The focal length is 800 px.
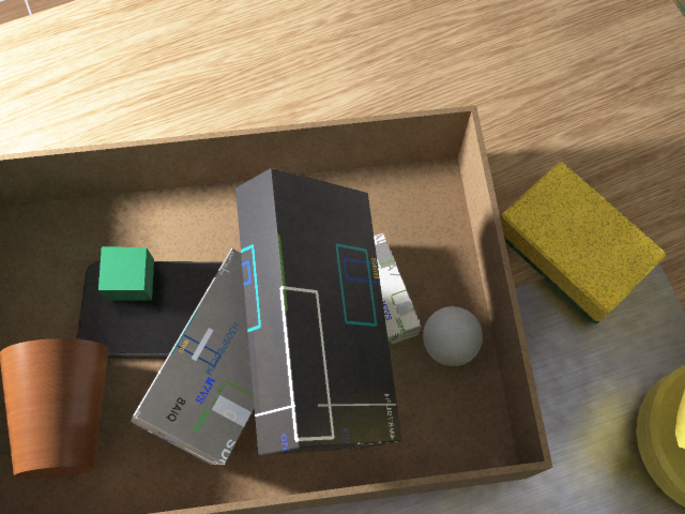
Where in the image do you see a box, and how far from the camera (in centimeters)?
(206,375), 49.7 centimeters

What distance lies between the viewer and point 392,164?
2.115 feet

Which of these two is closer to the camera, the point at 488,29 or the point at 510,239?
the point at 510,239

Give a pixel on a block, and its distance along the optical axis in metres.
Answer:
(126,273), 0.567 metres

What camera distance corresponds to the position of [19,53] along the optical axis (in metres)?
0.687

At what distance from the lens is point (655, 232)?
630mm

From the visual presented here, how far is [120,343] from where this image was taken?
583 millimetres

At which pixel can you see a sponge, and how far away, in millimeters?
[579, 242], 590 millimeters

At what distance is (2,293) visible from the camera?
1.983 ft

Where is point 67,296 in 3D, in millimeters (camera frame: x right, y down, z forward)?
(-207, 30, 604)

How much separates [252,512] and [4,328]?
23.5 cm

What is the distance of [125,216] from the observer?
0.627 metres

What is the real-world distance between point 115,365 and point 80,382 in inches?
2.42

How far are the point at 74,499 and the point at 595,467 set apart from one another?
1.200 ft

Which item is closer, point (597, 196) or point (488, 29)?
point (597, 196)

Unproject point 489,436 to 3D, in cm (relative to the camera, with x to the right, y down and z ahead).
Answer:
(10.5, 12.8, 56.8)

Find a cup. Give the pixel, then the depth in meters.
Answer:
[54,405], 0.512 meters

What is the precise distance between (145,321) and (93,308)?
4.0 centimetres

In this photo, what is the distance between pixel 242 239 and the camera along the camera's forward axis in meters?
0.495

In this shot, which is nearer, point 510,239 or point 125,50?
point 510,239

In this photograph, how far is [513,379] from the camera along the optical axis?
1.797ft
